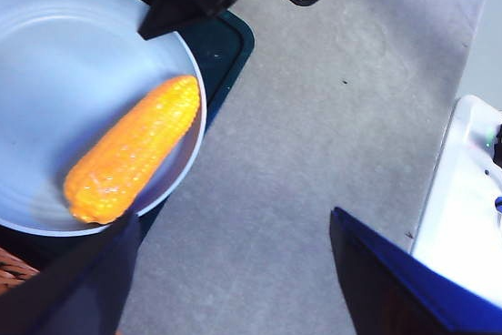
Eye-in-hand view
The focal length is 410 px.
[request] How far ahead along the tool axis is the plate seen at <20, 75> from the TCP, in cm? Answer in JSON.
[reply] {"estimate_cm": 21.2}
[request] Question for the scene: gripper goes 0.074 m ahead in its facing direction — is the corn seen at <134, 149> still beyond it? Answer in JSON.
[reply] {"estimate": true}
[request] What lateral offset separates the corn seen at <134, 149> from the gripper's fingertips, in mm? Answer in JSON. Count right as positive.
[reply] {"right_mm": -75}
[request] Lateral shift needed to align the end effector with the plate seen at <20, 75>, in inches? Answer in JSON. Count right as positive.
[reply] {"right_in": -6.7}
